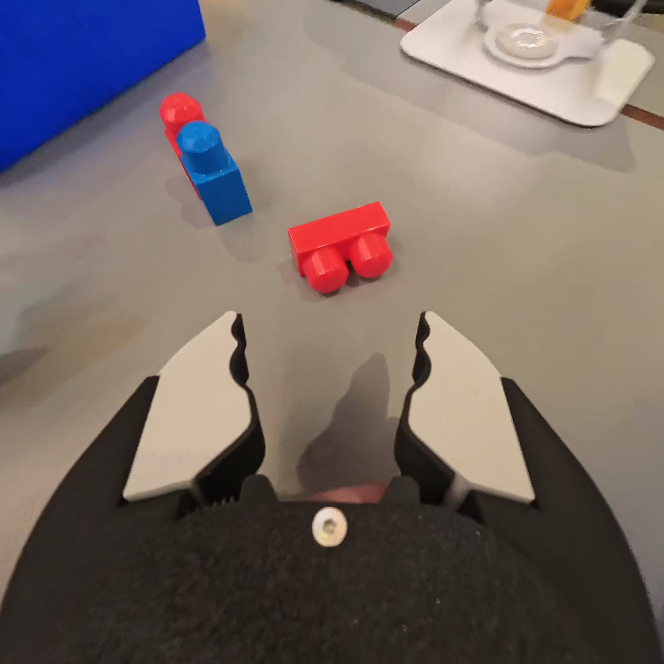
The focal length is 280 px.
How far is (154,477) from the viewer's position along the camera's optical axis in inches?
2.39

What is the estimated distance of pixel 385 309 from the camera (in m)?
0.191

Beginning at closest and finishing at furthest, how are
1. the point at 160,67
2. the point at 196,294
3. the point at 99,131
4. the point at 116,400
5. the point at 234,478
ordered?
the point at 234,478
the point at 116,400
the point at 196,294
the point at 99,131
the point at 160,67

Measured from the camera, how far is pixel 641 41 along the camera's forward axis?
0.311 metres

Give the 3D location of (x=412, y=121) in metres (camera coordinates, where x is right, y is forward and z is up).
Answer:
(0.076, 0.264, 0.198)

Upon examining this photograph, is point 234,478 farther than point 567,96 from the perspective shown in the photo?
No

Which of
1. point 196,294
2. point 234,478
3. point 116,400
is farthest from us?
point 196,294

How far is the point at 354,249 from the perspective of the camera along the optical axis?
0.599 feet

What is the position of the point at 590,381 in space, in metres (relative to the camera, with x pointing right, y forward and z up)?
(0.159, 0.171, -0.030)

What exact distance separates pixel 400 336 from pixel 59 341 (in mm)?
220

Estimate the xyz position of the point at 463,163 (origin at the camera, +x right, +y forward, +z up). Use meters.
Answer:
(0.115, 0.243, 0.146)

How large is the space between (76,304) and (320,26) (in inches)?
15.67

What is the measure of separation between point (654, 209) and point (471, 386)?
0.914 feet

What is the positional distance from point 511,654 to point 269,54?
45.0 centimetres

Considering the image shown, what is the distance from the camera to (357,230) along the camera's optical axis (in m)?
0.177

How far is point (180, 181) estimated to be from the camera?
0.776ft

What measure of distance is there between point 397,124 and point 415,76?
0.264 ft

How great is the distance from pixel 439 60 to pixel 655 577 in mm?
437

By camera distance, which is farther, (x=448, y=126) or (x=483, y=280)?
(x=448, y=126)

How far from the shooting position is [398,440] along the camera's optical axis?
0.077m

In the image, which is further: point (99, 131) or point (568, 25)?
point (568, 25)

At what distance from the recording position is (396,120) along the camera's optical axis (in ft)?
0.869

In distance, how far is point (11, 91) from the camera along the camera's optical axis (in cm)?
22.0
